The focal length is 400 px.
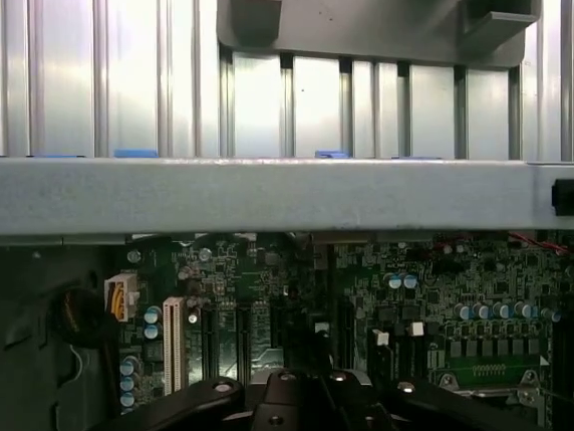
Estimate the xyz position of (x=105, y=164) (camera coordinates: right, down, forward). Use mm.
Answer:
(-40, -11, 86)

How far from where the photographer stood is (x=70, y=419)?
18.6 cm

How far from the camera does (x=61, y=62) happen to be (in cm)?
24.8

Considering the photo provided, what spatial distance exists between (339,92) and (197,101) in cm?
9.4

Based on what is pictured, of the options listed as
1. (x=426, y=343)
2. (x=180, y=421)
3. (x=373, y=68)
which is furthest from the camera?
(x=373, y=68)

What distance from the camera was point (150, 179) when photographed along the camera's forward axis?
8.7cm

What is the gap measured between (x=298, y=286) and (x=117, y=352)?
0.113 metres

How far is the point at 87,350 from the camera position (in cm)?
19.1

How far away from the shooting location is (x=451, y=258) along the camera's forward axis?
0.248 meters

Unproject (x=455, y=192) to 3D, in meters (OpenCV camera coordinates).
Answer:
(0.040, -0.005, 0.093)

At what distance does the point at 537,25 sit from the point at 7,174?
0.330 meters

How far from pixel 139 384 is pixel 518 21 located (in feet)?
1.004

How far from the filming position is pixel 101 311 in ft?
0.639

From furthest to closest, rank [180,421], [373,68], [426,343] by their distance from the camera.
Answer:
[373,68] → [426,343] → [180,421]

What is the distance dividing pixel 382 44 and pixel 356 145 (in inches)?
2.68

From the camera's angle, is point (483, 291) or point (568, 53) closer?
point (483, 291)

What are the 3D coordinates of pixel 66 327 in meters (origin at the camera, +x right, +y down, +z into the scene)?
(-0.095, 0.048, 0.168)

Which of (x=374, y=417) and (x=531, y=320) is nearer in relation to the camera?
(x=374, y=417)

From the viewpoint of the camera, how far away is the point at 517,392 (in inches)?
9.73

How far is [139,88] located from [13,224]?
190mm

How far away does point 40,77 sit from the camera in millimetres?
247

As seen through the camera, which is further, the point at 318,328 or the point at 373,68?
the point at 373,68

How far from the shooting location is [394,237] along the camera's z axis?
0.133 m
